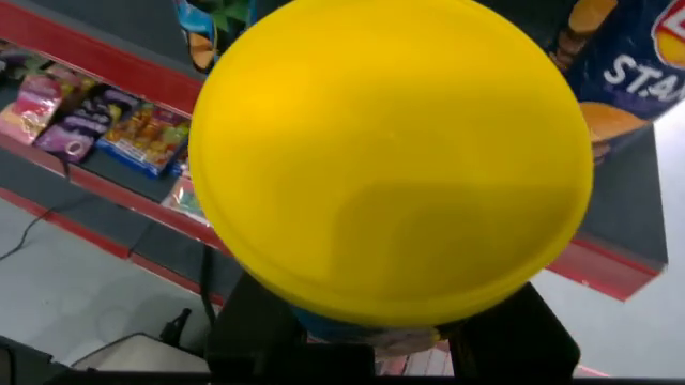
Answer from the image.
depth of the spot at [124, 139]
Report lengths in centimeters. 71.4 centimeters
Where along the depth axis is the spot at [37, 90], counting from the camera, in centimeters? 76.3 centimeters
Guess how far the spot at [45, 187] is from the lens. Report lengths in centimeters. 109.6 centimeters
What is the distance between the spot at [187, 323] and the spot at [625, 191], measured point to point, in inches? 41.8 inches
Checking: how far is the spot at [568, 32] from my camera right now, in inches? 13.2 inches
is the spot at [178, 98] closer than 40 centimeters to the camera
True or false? true
